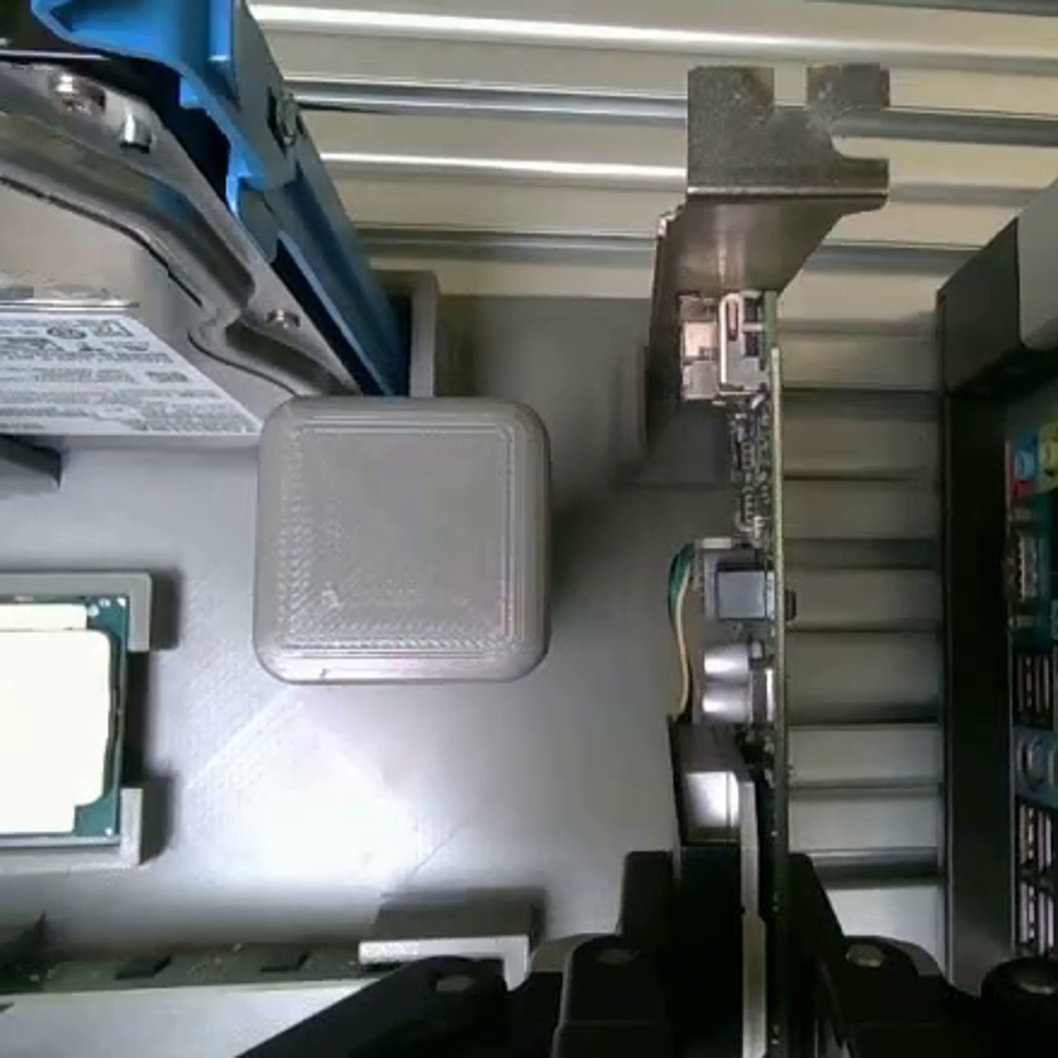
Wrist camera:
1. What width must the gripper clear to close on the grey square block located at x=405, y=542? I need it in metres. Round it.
0.03 meters
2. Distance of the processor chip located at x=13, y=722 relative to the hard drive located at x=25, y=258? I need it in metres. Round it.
0.13 meters
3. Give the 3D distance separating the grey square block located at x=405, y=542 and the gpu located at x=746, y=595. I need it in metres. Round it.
0.06 meters
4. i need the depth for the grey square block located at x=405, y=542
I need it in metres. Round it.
0.09 meters
